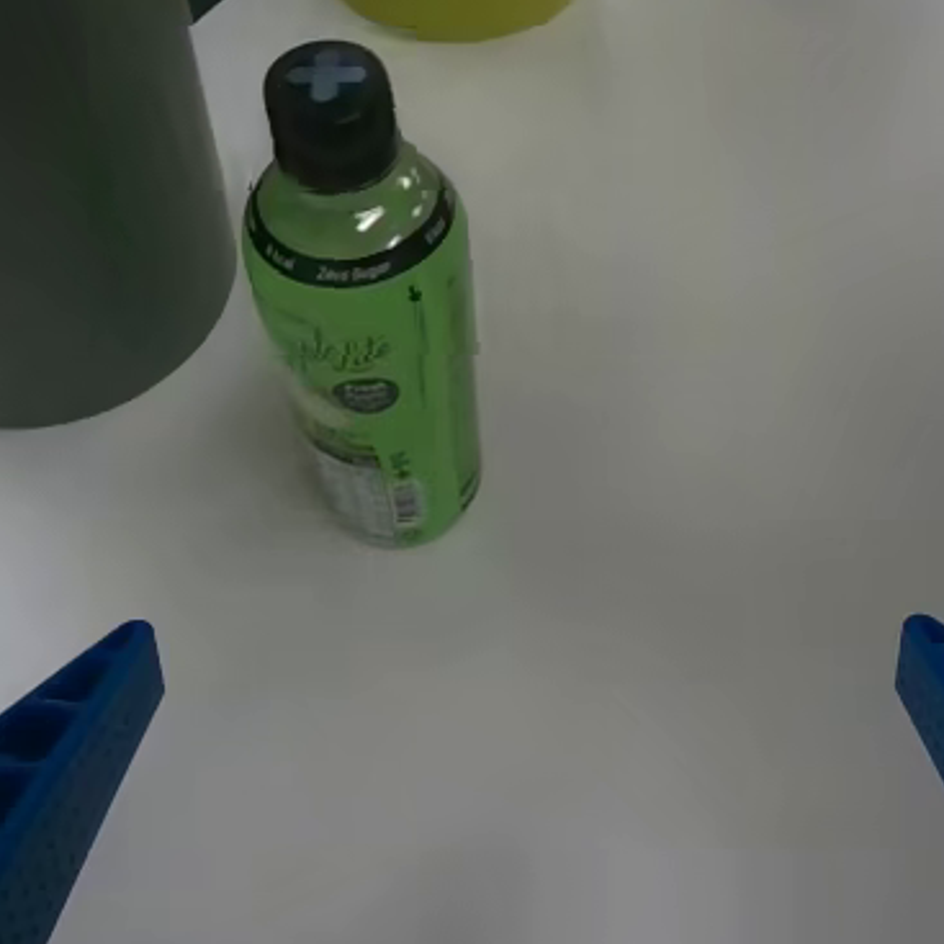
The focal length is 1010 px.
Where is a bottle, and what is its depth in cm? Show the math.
Position in the image: (361, 266)
Opposite edges: (256, 301), (469, 287)
Size in pixels = √((469 - 256)² + (301 - 287)²) = 213 px
True size ≈ 5.9 cm
Depth = focal length × true size / size in pixels = 1010 × 5.9 / 213 = 28.0 cm
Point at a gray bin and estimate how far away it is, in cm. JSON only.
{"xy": [75, 214], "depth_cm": 34.0}
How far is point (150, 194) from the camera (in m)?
0.36
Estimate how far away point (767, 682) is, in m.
0.37
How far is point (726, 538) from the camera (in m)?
0.40
